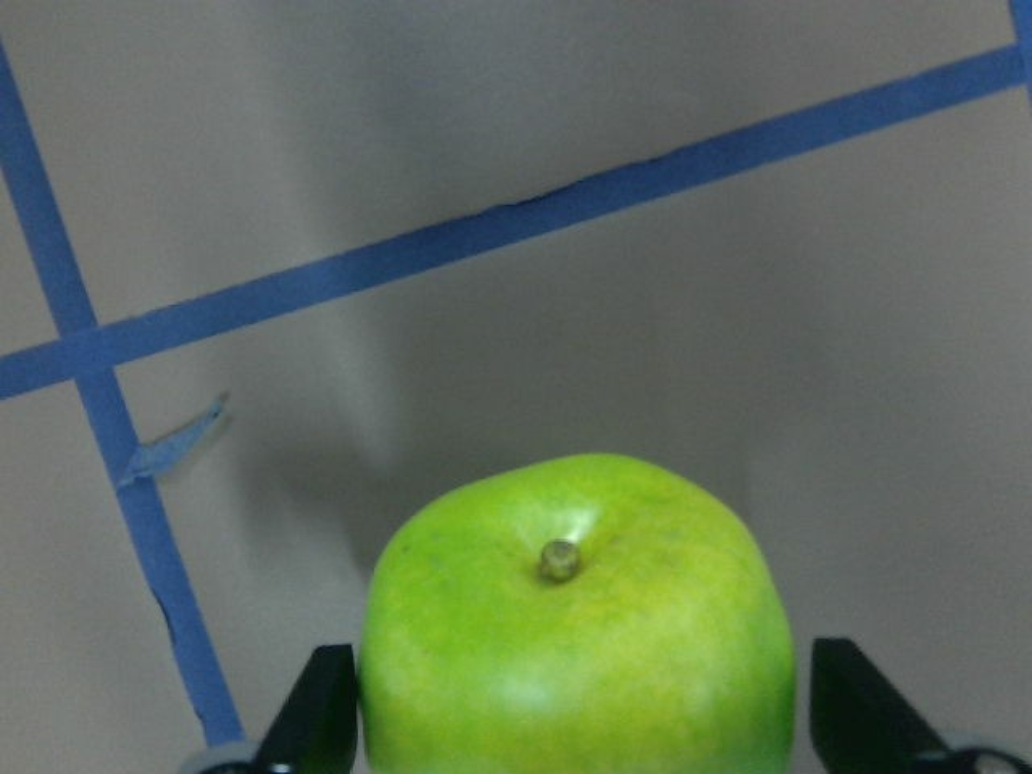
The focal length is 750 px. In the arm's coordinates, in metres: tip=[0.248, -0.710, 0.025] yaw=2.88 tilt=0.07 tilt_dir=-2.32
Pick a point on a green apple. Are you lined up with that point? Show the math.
Green apple: at (574, 616)
Going straight down, the gripper lands at: (568, 616)
Gap right in the image ≈ -0.004 m
Gap up in the image ≈ 0.023 m
Image right, in the arm's axes = (cos(yaw), sin(yaw)) = (cos(2.88), sin(2.88)) = (-0.966, 0.259)
Image up, in the arm's axes = (-sin(yaw), cos(yaw)) = (-0.259, -0.966)
Move = gap right * image right + gap up * image up = -0.004 * (-0.966, 0.259) + 0.023 * (-0.259, -0.966) = (-0.002, -0.023) m
Goal = tip + move = (0.248, -0.710) + (-0.002, -0.023) = (0.246, -0.733) m
Distance to move = sqrt((-0.002)^2 + (-0.023)^2) = 0.023 m
Lined up (within 0.02 m)? 0.023 >= 0.02, so no
